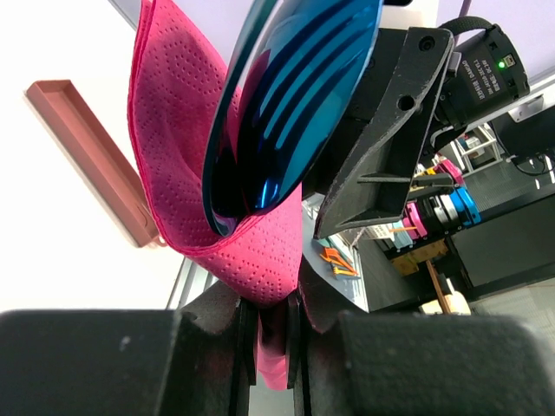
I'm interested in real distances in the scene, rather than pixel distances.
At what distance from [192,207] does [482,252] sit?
4805mm

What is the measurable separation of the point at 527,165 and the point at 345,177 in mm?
833

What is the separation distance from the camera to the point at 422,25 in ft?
0.658

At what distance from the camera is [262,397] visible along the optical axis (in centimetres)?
44.5

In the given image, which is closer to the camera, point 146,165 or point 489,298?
point 146,165

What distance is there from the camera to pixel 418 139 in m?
0.183

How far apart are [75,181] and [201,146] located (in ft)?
1.073

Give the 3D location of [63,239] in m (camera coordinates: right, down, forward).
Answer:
(-0.201, 0.028, 0.316)

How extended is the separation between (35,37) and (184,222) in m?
0.450

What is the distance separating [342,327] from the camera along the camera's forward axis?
0.039 meters

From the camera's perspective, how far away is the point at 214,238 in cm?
9.1

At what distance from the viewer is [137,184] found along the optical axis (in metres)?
0.411

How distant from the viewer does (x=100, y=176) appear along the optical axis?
0.364m

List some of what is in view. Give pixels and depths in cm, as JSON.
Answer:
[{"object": "napkin", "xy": [174, 130], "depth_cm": 8.6}]

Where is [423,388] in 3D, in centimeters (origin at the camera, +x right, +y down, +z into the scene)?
(1.3, 1.6, 2.9)

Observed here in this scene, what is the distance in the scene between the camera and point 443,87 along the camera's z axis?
0.242m

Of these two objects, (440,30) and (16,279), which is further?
(16,279)

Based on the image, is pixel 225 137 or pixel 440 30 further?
pixel 440 30
